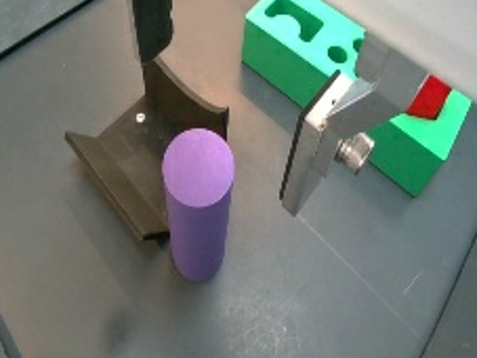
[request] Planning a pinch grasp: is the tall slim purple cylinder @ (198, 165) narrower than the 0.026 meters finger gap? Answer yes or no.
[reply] No
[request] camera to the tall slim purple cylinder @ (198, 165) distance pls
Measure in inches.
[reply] Approximately 8.9 inches
